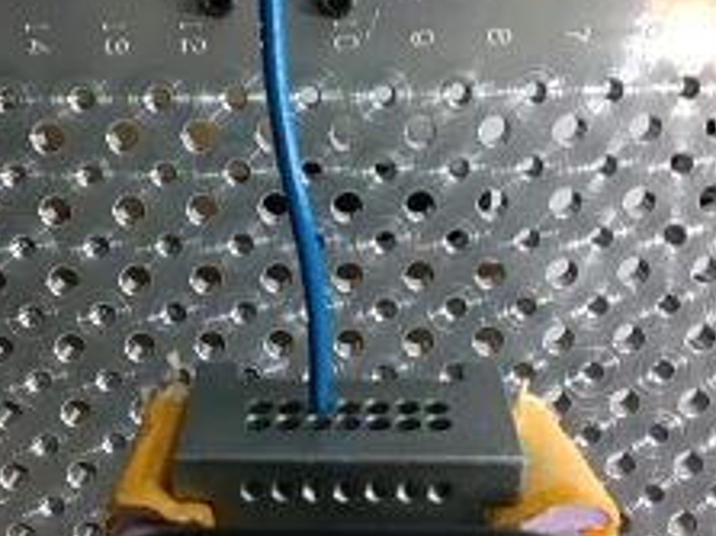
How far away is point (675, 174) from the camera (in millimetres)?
267

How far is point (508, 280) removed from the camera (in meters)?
0.273

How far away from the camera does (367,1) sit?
25.1cm

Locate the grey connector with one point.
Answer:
[348,447]

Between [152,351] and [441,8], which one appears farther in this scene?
[152,351]

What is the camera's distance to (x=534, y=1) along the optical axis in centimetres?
25.3

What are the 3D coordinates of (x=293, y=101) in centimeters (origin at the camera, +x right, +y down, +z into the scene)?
(-1.7, -4.4, 25.6)

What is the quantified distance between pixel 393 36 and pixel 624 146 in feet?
0.227

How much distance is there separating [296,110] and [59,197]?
0.070 m

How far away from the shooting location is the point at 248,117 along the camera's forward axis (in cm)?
25.8

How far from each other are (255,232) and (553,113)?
0.087 meters

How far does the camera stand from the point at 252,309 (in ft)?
0.906

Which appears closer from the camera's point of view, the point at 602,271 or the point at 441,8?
the point at 441,8

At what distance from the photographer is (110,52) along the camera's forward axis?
253 millimetres

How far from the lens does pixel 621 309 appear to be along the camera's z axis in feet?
0.907

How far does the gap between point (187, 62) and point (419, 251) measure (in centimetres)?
8.1

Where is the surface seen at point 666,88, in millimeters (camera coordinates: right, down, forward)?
(82, -48, 260)
